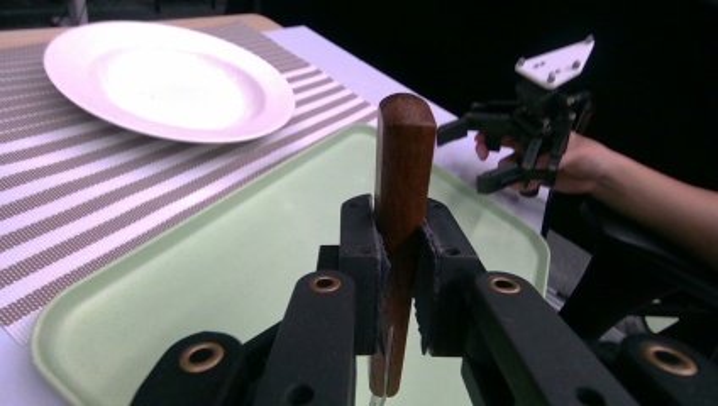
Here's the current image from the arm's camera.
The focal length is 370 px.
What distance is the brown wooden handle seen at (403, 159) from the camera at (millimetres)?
79 millimeters
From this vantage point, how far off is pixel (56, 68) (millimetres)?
293 millimeters
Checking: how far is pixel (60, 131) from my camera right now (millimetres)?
290 millimeters
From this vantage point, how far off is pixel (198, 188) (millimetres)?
301 millimeters
